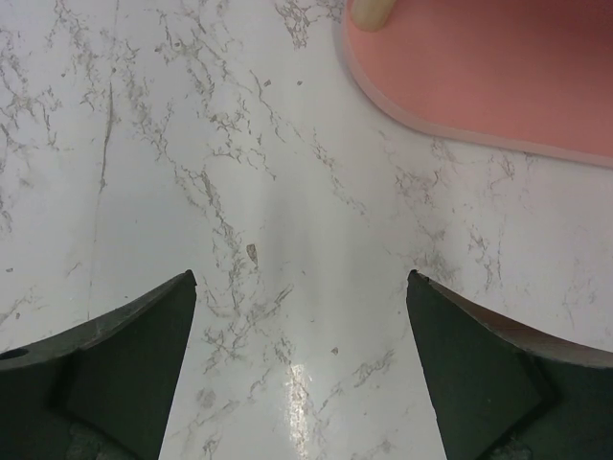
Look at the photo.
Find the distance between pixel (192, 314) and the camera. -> 5.7 in
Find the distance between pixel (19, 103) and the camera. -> 10.9 in
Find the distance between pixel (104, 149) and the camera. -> 11.0 in
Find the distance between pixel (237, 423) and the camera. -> 10.1 in
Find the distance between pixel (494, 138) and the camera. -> 12.3 in
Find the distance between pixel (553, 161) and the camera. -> 13.6 in
